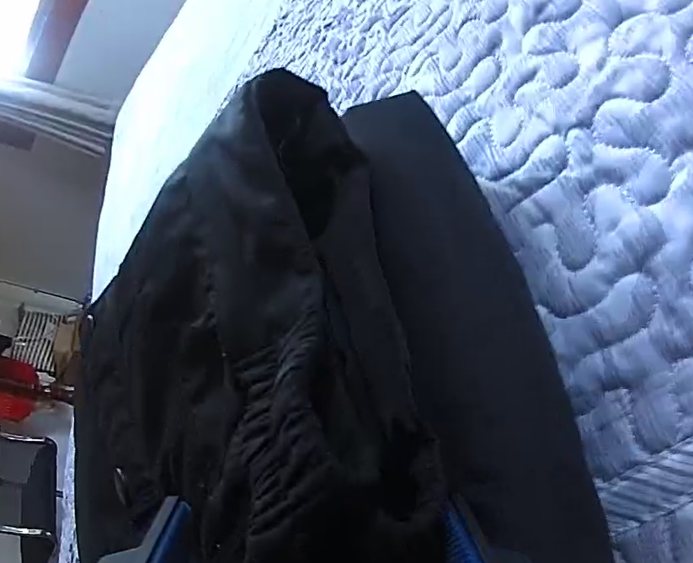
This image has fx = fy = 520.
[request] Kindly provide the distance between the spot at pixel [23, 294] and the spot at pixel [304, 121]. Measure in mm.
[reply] 2857 millimeters
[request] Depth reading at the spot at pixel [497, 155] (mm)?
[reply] 202 millimeters
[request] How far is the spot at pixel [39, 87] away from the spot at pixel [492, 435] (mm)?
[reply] 2242 millimeters
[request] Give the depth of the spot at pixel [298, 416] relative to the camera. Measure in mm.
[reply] 116 millimeters
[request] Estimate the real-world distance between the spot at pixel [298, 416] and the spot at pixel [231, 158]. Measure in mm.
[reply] 88 millimeters
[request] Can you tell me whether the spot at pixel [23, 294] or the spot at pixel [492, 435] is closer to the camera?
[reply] the spot at pixel [492, 435]
